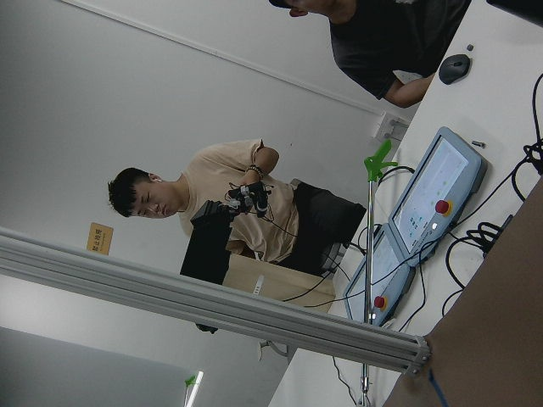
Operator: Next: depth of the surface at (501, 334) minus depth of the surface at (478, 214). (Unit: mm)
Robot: -266 mm
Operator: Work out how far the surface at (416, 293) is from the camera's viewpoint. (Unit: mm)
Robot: 926 mm
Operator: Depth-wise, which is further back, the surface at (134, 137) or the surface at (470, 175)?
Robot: the surface at (134, 137)
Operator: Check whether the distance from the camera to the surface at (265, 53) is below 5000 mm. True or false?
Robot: true
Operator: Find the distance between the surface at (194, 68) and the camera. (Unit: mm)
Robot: 2284 mm
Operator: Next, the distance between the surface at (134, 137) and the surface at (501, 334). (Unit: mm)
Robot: 2307 mm
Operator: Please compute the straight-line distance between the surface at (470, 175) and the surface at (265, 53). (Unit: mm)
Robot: 1726 mm
